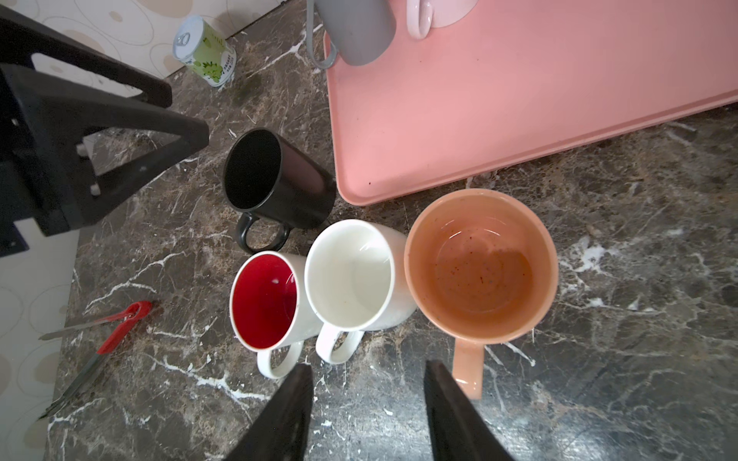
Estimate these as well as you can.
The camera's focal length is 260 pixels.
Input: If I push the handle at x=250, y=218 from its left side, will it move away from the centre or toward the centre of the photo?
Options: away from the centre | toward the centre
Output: toward the centre
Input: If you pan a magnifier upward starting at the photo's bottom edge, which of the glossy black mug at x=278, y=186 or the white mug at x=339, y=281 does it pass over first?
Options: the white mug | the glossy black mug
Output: the white mug
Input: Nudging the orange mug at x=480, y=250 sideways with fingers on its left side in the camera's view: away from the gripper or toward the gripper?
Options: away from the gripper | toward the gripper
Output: away from the gripper
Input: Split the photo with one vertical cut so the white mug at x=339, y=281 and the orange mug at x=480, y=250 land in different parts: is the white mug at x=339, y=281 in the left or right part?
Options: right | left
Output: left
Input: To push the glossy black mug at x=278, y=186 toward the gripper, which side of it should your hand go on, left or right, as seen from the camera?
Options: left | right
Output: left
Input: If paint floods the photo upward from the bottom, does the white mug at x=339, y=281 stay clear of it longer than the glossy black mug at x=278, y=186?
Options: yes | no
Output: no
